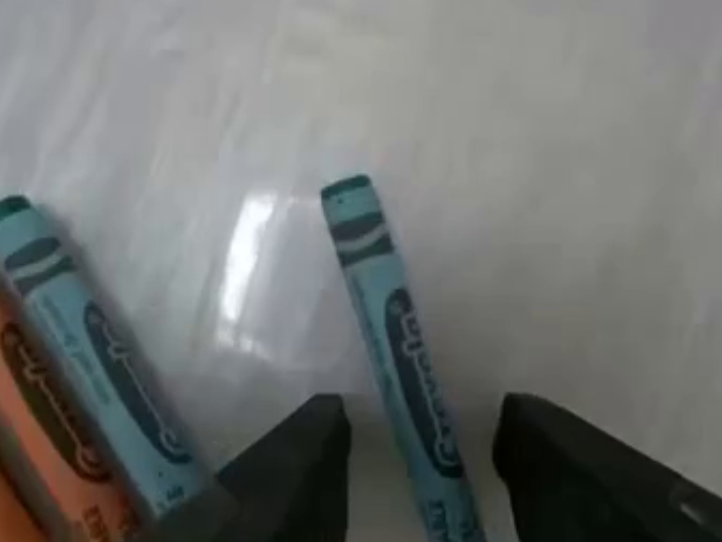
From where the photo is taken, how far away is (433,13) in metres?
0.11

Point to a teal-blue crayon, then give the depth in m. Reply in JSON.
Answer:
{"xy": [399, 343], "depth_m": 0.101}

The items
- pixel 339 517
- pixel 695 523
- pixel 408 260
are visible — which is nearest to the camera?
pixel 695 523

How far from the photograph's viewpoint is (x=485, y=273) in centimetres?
10.7

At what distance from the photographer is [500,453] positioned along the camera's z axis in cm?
10.4

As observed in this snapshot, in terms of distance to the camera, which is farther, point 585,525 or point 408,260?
point 408,260

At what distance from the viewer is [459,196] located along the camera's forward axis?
109 millimetres

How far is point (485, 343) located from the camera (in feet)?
0.35

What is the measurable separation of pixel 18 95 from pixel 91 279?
3.2 cm

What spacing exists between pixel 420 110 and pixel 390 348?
3.8cm

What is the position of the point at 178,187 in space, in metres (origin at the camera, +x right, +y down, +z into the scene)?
(-0.029, -0.013, 0.110)

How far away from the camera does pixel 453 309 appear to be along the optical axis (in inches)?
4.21

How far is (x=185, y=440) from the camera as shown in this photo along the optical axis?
105 mm

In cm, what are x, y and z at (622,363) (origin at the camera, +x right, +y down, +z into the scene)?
(4.0, 1.4, 10.5)

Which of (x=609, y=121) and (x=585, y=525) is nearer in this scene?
(x=585, y=525)

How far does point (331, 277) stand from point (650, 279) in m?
0.05

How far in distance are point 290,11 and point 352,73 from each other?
0.01m

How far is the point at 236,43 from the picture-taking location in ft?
0.37
